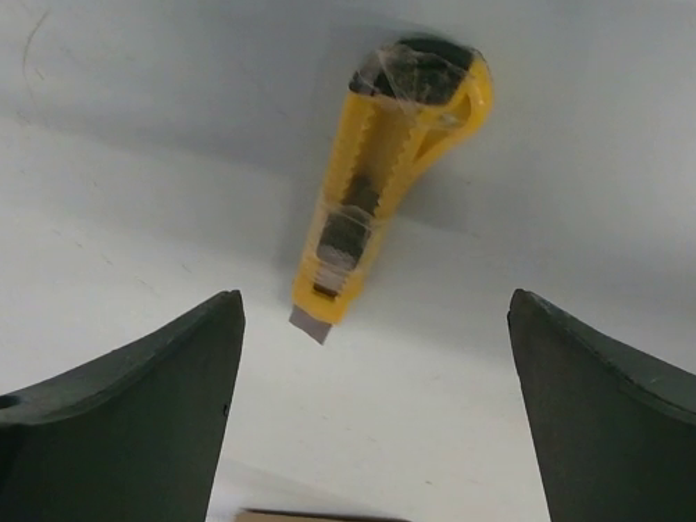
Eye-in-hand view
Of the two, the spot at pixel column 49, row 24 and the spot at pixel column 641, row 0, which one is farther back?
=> spot at pixel column 49, row 24
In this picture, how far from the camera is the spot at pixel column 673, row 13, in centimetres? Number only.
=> 10.5
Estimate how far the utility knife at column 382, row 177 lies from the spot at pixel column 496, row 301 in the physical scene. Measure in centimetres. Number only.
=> 7.1
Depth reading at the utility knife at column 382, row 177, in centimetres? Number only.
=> 15.2
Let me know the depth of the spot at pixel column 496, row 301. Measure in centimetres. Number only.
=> 19.3
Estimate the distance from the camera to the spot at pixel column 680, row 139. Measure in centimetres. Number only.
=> 12.4
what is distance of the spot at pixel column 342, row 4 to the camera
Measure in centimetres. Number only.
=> 12.9
